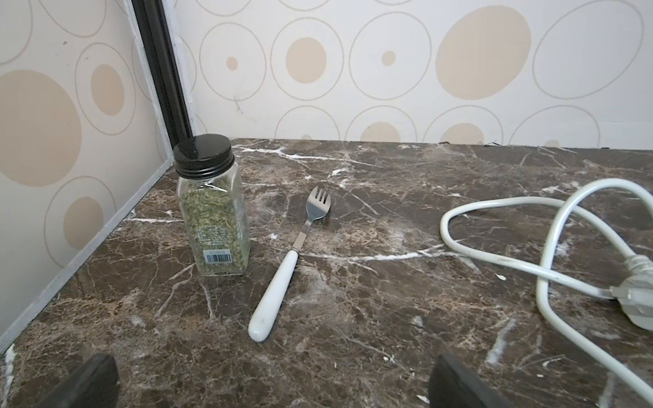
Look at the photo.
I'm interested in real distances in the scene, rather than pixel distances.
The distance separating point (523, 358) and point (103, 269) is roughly 327 millimeters.
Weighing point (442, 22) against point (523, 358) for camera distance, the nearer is point (523, 358).
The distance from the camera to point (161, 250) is 282 millimeters.
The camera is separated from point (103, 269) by 260 millimeters.
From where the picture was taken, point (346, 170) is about 398 millimeters away.
